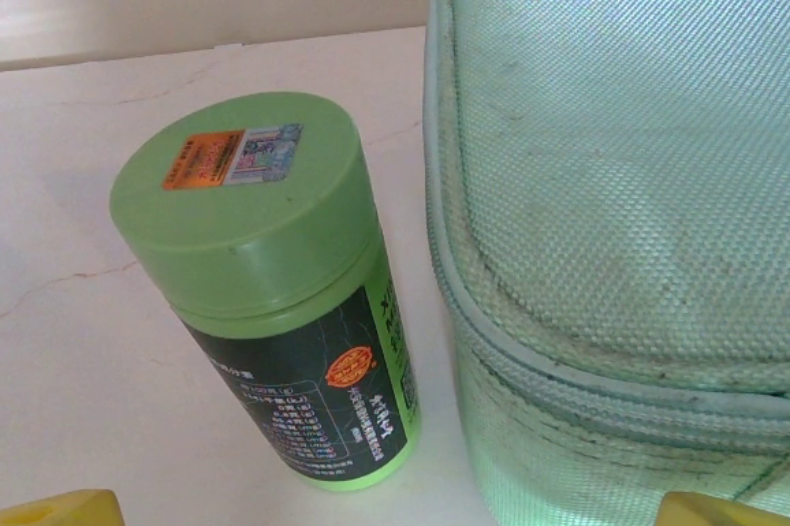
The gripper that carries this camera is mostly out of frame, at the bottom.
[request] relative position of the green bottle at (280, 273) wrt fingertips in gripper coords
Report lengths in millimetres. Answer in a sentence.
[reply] Getting the fingertips onto the green bottle at (280, 273) requires moving 19 millimetres left, 38 millimetres up and 19 millimetres forward.
